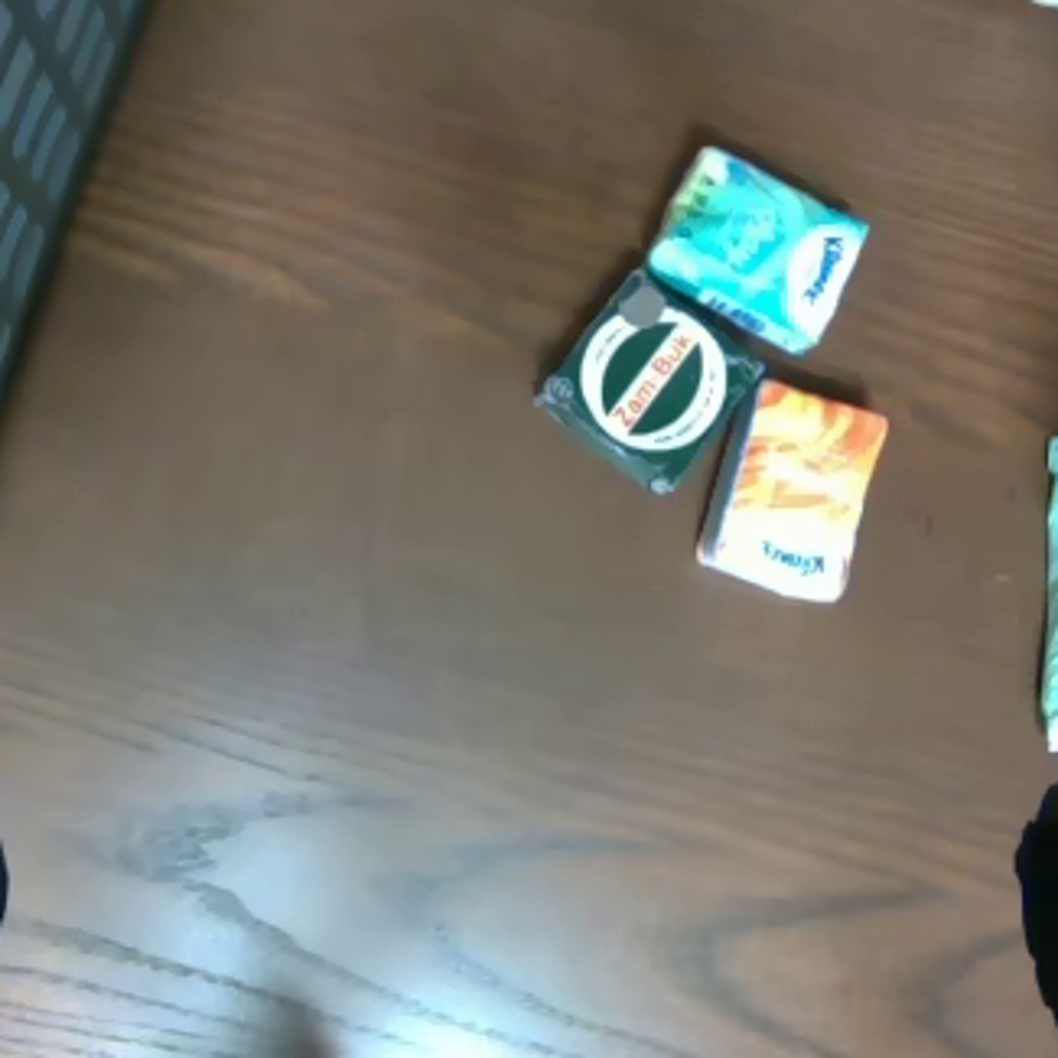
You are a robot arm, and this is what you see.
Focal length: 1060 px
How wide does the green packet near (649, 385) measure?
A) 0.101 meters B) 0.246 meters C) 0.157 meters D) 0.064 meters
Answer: D
